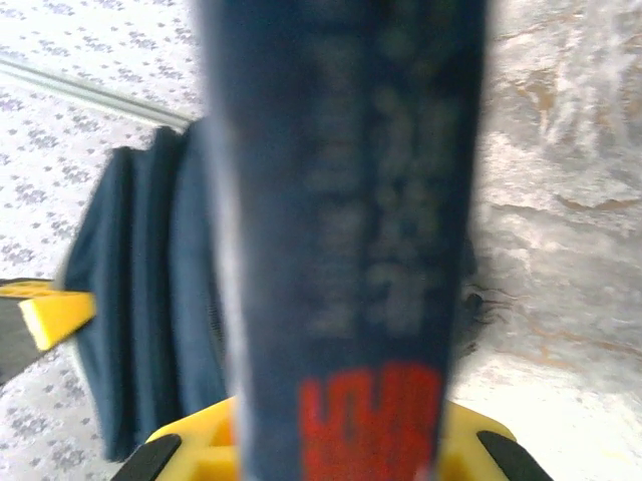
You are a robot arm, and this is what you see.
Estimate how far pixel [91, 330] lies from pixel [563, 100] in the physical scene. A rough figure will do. roughly 0.33 meters
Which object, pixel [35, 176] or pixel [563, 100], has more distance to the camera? pixel [35, 176]
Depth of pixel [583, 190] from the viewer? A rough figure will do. roughly 0.22 meters
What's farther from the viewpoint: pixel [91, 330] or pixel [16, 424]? pixel [16, 424]
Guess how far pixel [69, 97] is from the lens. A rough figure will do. roughly 0.80 meters
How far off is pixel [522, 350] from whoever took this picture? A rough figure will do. roughly 0.23 meters
